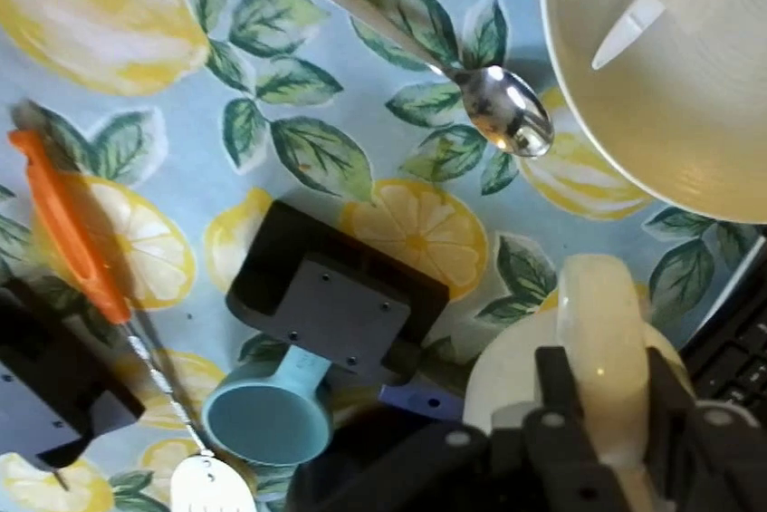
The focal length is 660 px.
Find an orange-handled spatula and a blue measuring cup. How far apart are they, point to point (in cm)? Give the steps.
Orange-handled spatula: pixel (71, 235), depth ~ 32.2 cm
Blue measuring cup: pixel (268, 421), depth ~ 37.1 cm
Difference in the image plane ~ 12.7 cm
Depth difference = 37.1 - 32.2 = 4.9 cm
Total distance = sqrt(difference in the image plane**2 + depth difference**2) = sqrt(12.7**2 + 4.9**2) = 13.6 cm
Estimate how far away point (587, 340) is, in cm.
15.4
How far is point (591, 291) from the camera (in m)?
0.163
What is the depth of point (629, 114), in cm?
27.8
